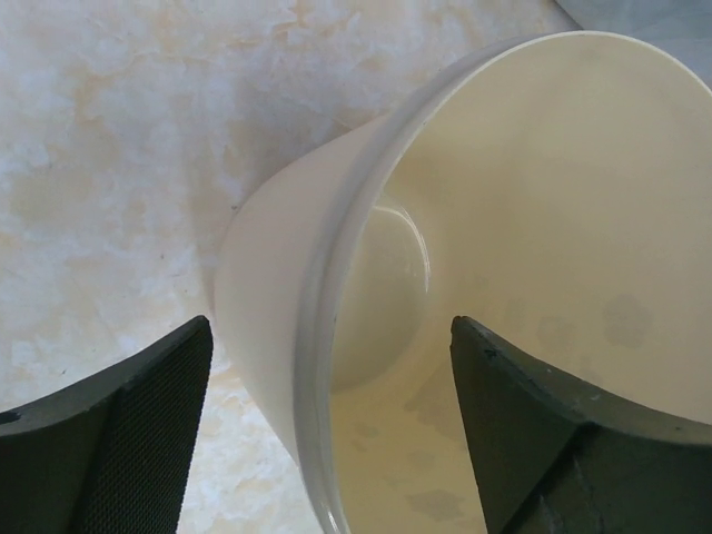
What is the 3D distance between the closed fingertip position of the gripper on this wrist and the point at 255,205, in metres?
0.20

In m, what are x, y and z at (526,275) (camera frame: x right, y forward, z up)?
(0.120, 0.345, -0.006)

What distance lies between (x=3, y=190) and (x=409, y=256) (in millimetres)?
310

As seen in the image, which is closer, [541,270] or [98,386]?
[98,386]

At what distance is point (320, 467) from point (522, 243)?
248 mm

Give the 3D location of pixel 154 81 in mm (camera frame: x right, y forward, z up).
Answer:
(-142, 328, 130)

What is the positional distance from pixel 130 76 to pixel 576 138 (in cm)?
28.7

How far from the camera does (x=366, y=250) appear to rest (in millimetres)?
414

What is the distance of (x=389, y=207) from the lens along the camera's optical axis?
421 mm

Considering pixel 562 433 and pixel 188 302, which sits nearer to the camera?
pixel 562 433

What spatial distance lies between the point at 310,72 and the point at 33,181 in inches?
8.47

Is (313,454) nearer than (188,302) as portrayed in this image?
Yes

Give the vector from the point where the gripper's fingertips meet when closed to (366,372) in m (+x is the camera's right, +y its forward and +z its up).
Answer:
(0.016, 0.274, -0.073)

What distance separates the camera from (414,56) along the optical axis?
1.383ft

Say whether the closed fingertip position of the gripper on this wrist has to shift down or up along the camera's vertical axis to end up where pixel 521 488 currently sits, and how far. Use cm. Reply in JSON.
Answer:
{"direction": "down", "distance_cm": 2.4}

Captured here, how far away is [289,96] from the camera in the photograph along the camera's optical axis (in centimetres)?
37.4

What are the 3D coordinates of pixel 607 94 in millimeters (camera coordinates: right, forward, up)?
(119, 233, 82)

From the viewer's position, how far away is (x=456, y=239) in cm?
39.6

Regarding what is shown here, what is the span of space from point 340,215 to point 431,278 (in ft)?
1.04

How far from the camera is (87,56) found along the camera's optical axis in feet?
1.01

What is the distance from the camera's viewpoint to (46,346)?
309 millimetres

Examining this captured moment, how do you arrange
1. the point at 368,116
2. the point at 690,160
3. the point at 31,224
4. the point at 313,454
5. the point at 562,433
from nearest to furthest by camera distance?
the point at 562,433 → the point at 313,454 → the point at 690,160 → the point at 31,224 → the point at 368,116

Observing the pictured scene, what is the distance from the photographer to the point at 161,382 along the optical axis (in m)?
0.10

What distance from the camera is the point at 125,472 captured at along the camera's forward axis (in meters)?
0.09

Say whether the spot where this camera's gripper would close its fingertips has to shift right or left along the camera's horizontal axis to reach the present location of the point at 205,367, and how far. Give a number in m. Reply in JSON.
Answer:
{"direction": "left", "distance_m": 0.037}

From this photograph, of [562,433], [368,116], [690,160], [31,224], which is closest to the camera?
[562,433]

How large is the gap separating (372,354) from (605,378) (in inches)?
7.37
